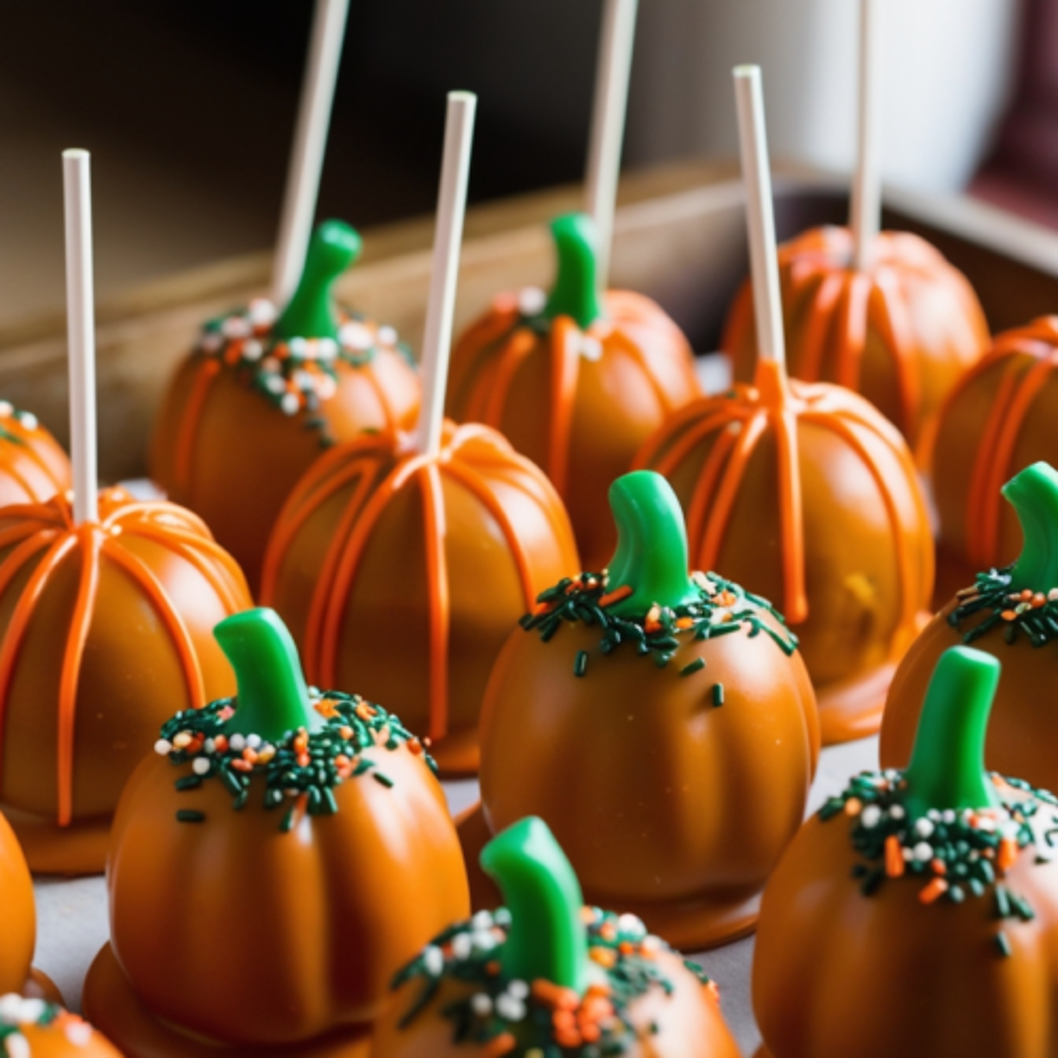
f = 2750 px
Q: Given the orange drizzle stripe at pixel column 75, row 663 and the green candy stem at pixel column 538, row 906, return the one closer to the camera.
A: green candy stem
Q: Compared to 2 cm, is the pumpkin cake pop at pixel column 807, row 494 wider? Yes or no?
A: Yes.
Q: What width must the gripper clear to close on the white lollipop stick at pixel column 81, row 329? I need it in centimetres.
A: 0.3
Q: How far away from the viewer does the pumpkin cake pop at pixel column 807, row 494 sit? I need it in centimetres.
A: 41.2
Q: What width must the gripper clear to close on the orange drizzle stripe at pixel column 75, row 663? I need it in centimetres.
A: 0.2
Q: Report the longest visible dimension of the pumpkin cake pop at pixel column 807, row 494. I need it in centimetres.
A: 10.1
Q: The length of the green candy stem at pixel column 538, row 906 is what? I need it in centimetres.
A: 1.8
